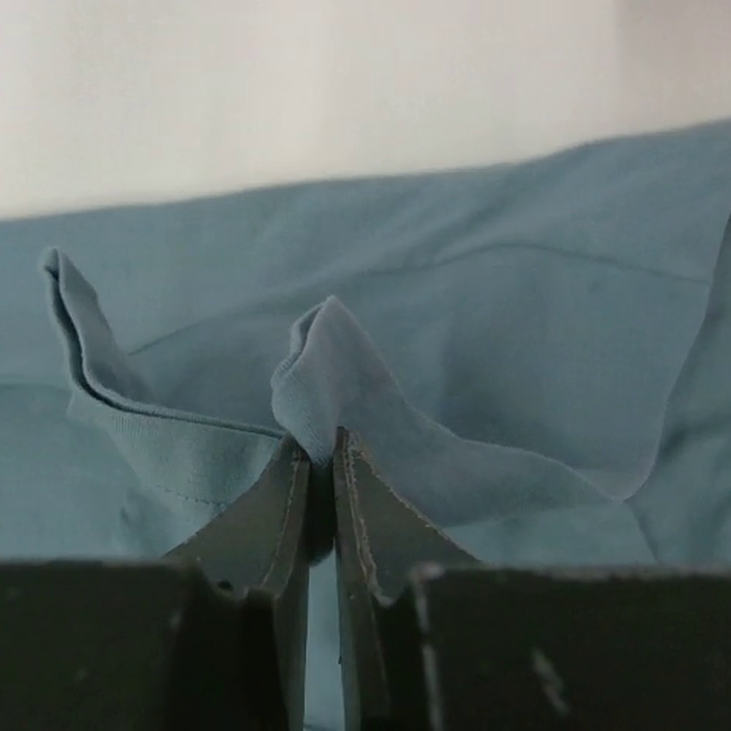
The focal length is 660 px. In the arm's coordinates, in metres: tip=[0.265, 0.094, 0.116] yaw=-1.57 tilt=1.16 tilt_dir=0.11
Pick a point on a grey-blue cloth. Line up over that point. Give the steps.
Grey-blue cloth: pixel (568, 323)
Where the gripper would land: (401, 484)
Offset right in the image ≈ 0.067 m
Offset up in the image ≈ 0.059 m
Image right, in the arm's axes = (cos(yaw), sin(yaw)) = (cos(-1.57), sin(-1.57)) = (0.001, -1.000)
Image up, in the arm's axes = (-sin(yaw), cos(yaw)) = (1.000, 0.001)
Move = offset right · image right + offset up · image up = 0.067 · (0.001, -1.000) + 0.059 · (1.000, 0.001) = (0.059, -0.067) m
Goal = tip + move = (0.265, 0.094) + (0.059, -0.067) = (0.324, 0.027) m
Length of the move = √(0.059² + (-0.067)²) = 0.089 m
Lined up already (within 0.02 m)? 0.089 ≥ 0.02, so no
